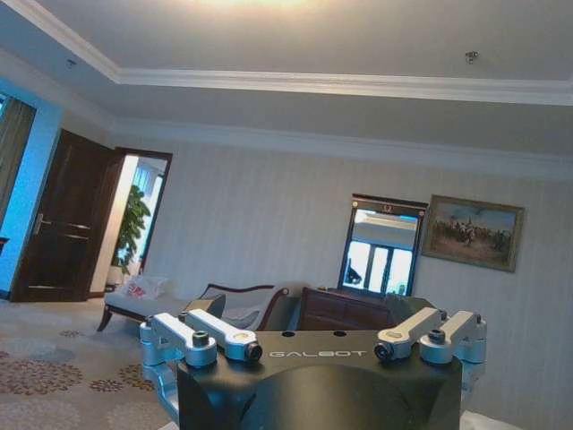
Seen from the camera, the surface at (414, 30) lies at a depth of 2.17 m.
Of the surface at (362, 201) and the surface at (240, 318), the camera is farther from the surface at (362, 201).
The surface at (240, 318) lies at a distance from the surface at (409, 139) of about 2.35 m.
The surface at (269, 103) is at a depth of 3.32 m.
